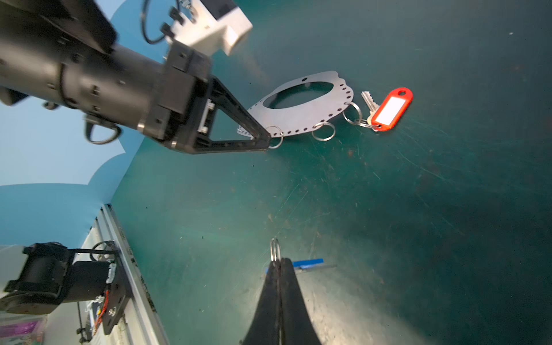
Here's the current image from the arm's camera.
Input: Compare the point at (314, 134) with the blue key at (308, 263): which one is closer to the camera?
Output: The blue key at (308, 263).
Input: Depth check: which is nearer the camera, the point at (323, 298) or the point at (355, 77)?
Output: The point at (323, 298).
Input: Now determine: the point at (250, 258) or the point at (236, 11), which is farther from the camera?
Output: The point at (250, 258).
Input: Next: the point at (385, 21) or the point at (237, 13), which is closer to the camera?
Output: The point at (237, 13).
